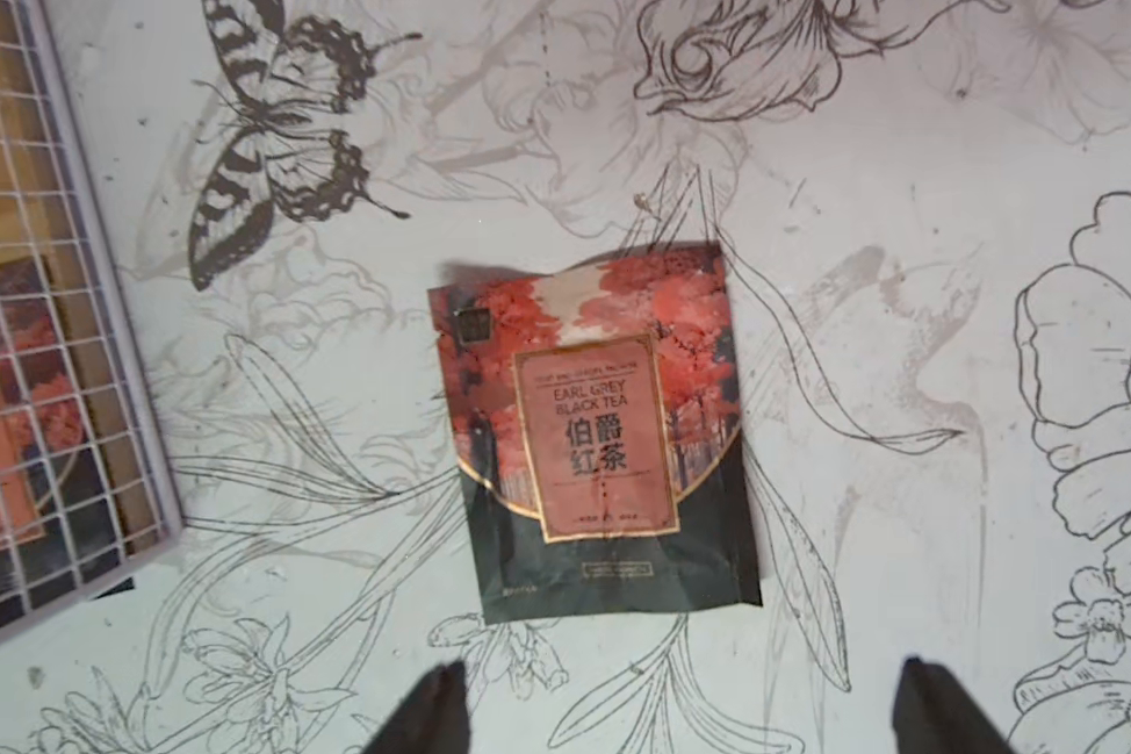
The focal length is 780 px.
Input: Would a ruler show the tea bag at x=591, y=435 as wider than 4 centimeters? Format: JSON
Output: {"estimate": true}
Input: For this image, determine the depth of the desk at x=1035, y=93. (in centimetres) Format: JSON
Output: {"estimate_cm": 19.5}
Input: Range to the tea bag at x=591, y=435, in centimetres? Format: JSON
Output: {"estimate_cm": 20.7}
